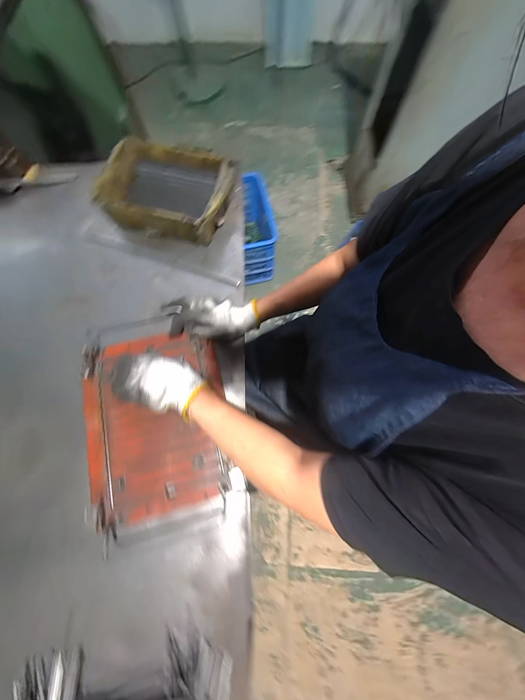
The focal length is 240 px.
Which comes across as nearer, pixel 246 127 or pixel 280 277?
pixel 280 277

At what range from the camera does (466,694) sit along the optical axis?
0.841 metres

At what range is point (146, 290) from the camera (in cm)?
50.4

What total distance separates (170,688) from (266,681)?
3.061 feet

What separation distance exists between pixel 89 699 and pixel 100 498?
0.245 meters

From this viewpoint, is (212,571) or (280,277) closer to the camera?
(212,571)

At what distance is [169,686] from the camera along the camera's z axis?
1.060ft

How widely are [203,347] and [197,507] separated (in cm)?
27.0

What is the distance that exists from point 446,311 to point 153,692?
594 mm

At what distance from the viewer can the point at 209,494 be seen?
390 millimetres

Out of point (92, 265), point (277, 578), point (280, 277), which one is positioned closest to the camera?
point (92, 265)

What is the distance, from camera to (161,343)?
1.493ft

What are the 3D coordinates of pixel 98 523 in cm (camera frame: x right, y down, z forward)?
(-24.6, 26.1, 35.7)

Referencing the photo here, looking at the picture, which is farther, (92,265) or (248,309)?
(92,265)

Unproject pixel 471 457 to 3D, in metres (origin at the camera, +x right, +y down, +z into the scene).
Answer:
(0.134, 0.069, 0.152)

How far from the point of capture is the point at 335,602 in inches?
37.13

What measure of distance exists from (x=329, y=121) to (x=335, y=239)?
0.706 meters

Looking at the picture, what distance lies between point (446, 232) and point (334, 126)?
1.729 metres

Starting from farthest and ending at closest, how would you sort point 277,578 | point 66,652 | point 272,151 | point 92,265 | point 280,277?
point 272,151
point 280,277
point 277,578
point 92,265
point 66,652

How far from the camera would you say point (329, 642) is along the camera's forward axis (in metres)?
0.899

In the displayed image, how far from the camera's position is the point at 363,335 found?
0.822 ft

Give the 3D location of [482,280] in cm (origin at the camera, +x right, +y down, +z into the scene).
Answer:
(15.7, -5.0, 16.9)

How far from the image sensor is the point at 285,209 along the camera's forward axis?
4.580 feet
